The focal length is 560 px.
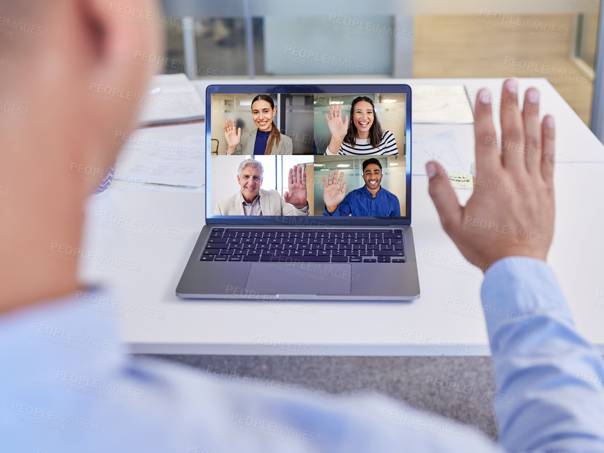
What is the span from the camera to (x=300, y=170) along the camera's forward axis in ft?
3.18

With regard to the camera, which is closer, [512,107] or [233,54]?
[512,107]

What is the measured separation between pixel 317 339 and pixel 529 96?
0.44 meters

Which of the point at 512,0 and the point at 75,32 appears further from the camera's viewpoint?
the point at 512,0

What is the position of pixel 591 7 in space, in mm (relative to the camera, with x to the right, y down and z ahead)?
(1366, -1034, 2674)

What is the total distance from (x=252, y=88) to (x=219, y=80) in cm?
158

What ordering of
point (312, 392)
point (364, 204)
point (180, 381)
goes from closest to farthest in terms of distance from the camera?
1. point (180, 381)
2. point (364, 204)
3. point (312, 392)

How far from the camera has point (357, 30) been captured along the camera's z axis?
2920mm

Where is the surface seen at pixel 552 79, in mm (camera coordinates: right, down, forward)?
(1629, -953, 3678)

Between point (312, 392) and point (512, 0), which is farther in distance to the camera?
point (512, 0)

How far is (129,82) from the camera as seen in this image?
1.05 ft

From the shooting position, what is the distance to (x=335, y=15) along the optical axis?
9.15ft

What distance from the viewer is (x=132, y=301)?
2.70ft

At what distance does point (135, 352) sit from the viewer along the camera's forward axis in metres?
0.78

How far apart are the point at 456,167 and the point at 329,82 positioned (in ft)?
1.22

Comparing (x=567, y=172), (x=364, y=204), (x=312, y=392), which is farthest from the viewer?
(x=312, y=392)

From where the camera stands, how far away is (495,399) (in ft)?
1.79

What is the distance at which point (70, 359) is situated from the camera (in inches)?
14.9

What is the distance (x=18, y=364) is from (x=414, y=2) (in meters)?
2.64

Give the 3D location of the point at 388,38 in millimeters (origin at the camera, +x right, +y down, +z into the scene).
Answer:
(455, -989, 2963)

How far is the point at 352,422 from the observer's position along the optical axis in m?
0.46

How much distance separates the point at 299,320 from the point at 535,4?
7.87 ft

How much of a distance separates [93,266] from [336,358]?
39.8 inches
